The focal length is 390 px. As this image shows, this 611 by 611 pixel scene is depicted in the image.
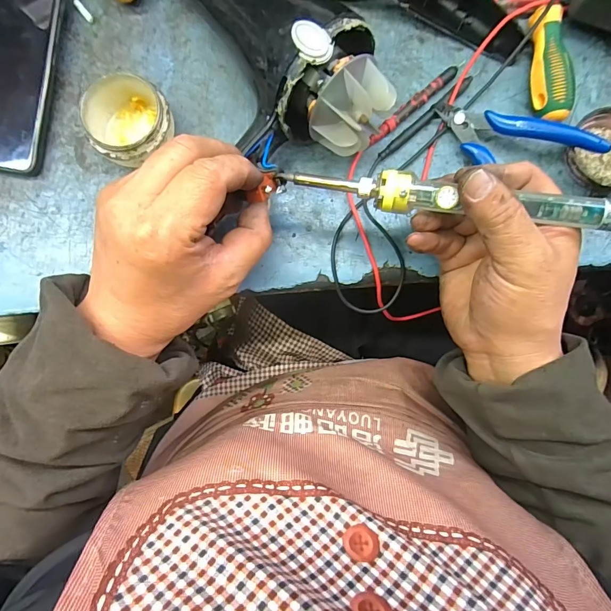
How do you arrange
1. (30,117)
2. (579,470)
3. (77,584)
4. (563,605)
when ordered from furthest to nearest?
(30,117), (579,470), (563,605), (77,584)

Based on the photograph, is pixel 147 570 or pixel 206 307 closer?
pixel 147 570

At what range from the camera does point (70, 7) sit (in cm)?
32.3

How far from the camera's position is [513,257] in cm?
22.4

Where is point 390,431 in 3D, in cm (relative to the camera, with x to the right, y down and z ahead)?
(6.4, 9.5, 29.8)

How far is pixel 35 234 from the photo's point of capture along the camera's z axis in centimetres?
31.4

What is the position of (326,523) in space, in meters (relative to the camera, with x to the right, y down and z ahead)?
(0.010, 0.109, 0.196)

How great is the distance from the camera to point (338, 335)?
1.451 ft

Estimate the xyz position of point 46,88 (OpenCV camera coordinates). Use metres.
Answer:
(-0.203, -0.169, 0.307)

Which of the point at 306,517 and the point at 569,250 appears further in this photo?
the point at 569,250

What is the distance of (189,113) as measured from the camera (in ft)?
1.058

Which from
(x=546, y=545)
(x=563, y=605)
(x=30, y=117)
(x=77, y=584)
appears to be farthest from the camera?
(x=30, y=117)

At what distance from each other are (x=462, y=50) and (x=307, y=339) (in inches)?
11.90

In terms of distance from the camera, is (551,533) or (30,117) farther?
(30,117)

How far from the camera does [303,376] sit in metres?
0.363

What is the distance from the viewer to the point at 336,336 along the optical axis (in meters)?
0.443

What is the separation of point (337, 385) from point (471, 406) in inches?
4.33

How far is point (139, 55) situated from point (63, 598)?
36.6cm

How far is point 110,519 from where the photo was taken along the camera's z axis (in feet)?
0.657

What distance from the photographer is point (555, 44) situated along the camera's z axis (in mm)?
302

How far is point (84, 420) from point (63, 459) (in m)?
0.030

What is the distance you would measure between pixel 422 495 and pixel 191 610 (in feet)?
0.460

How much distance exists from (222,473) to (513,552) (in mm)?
164
